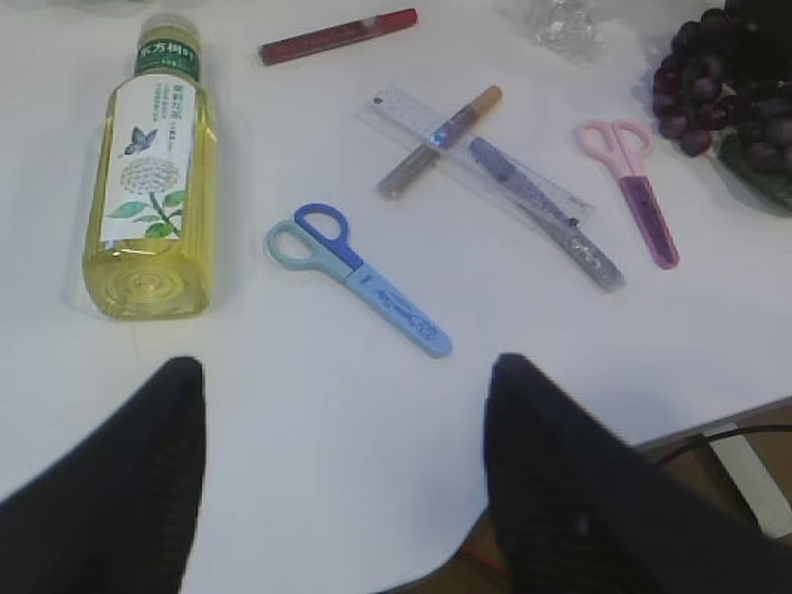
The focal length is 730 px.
- In the picture, if the bottle near <150, 229> slid a little to the right, would the sideways gap between the bottle near <150, 229> and the scissors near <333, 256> widen?
= no
- To line the bottle near <150, 229> up horizontally with the scissors in the image, which way should it not slide, right or left?
= left
